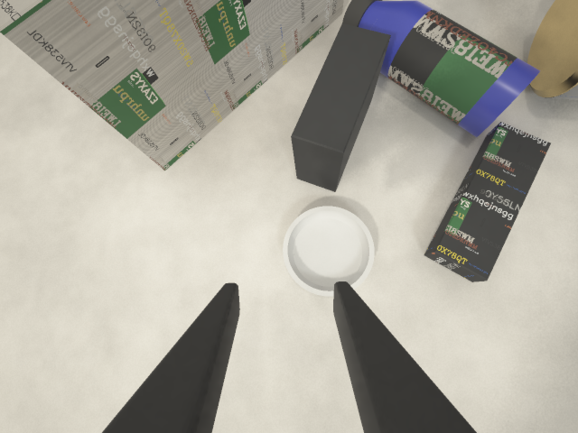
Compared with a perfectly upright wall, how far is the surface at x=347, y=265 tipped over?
About 90 deg
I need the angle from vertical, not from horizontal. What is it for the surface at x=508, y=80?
About 73 deg
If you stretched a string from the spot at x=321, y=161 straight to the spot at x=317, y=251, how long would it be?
About 6.1cm
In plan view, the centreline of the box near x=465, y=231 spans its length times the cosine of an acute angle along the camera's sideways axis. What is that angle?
About 58 deg
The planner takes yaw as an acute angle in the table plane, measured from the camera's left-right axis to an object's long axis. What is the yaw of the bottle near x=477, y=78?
About 44 deg
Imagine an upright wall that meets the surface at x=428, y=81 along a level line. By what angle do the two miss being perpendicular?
About 73 deg
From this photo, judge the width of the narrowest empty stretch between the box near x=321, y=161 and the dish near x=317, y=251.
About 1.4cm
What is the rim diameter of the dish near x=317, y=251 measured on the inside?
About 5.2cm
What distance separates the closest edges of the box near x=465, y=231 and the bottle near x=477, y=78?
About 0.4cm
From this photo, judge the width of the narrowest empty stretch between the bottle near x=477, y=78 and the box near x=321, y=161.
About 1.2cm
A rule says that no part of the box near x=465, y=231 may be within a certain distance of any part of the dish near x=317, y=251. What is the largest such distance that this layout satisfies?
About 3.4cm
